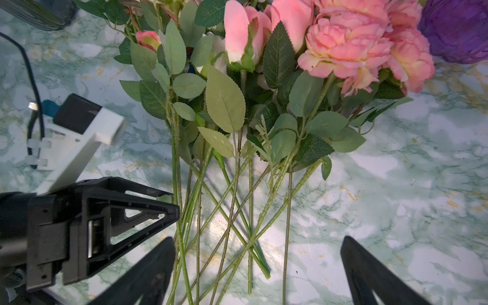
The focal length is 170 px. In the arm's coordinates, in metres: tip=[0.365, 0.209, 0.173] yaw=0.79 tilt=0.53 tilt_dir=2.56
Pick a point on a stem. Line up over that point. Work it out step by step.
Stem: pixel (290, 179)
Spot straight below the gripper: (266, 191)
Error right in the image ≈ 0.033 m
Error up in the image ≈ 0.022 m
Image right, in the arm's axes = (cos(yaw), sin(yaw)) = (cos(0.79), sin(0.79)) = (0.704, 0.710)
Image up, in the arm's axes = (-sin(yaw), cos(yaw)) = (-0.710, 0.704)
Move = error right × image right + error up × image up = 0.033 × (0.704, 0.710) + 0.022 × (-0.710, 0.704) = (0.008, 0.039) m
Goal = tip + move = (0.365, 0.209) + (0.008, 0.039) = (0.373, 0.248) m
Distance to move = √(0.008² + 0.039²) = 0.040 m
Lined up before moving (within 0.02 m)? 0.040 ≥ 0.02, so no
